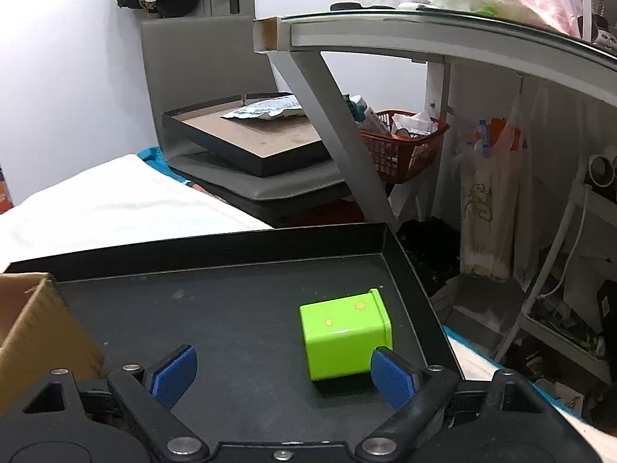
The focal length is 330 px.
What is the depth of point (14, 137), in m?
1.046
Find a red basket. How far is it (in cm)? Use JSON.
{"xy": [402, 150], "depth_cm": 45.7}
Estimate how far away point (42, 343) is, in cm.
13.9
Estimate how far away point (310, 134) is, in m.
0.690
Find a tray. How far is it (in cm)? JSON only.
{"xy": [229, 306], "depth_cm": 26.6}
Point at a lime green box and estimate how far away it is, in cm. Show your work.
Location: (345, 333)
Edges: (304, 342), (391, 327)
Size in pixels = sqrt((391 - 304)^2 + (342 - 327)^2) = 88 px
Real size: about 5.0 cm
Depth = focal length * real size / size in pixels = 330 * 5.0 / 88 = 18.8 cm
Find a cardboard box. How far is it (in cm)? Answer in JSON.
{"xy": [29, 333], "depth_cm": 13.1}
